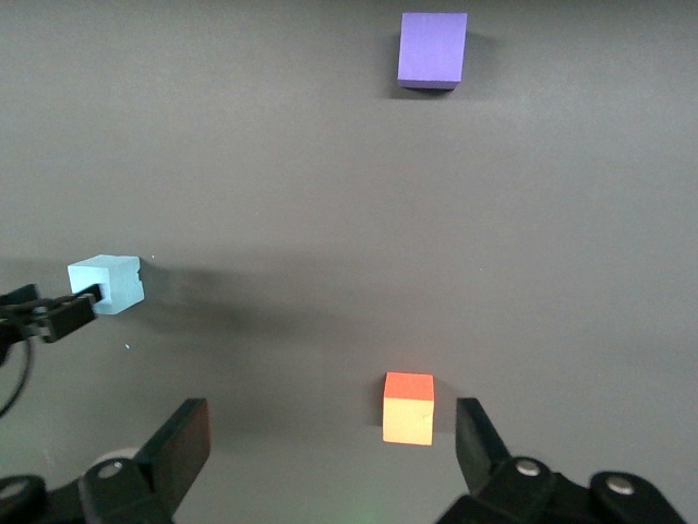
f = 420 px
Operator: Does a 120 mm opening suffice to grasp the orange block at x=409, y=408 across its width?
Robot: Yes
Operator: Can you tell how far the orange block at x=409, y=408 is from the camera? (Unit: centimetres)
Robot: Looks like 50.6 cm.
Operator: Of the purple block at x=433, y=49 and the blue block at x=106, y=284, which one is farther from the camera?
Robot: That's the blue block.
